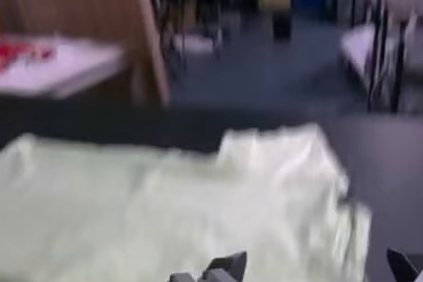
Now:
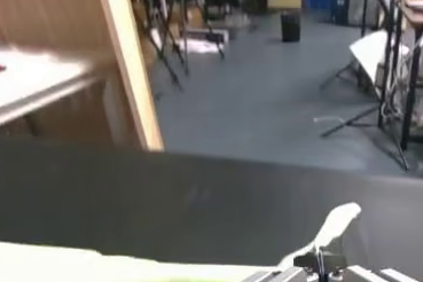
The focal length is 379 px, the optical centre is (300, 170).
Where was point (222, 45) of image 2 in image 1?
[216, 42]
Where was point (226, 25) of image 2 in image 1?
[219, 23]
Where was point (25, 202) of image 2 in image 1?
[123, 132]
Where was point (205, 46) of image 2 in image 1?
[201, 42]
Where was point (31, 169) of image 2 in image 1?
[117, 114]
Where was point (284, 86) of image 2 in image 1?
[279, 80]
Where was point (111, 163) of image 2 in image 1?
[175, 110]
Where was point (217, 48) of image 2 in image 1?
[212, 44]
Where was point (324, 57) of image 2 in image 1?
[315, 53]
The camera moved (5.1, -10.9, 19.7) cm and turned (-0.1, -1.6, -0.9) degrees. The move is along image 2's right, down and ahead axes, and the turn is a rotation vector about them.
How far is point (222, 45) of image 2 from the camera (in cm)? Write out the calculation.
Same point in image 1: (216, 42)
Lens distortion: small
Corrected for the turn = (216, 42) rotated by (0.1, 1.6, 0.9) degrees = (229, 41)
Shift in x = 229 - 222 = 7 px, too small to triangulate
Depth by eye ~ 459.1 cm
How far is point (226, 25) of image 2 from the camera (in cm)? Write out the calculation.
Same point in image 1: (219, 23)
Lens distortion: small
Corrected for the turn = (219, 23) rotated by (0.1, 1.6, 0.9) degrees = (232, 22)
Shift in x = 232 - 226 = 6 px, too small to triangulate
Depth by eye ~ 538.6 cm
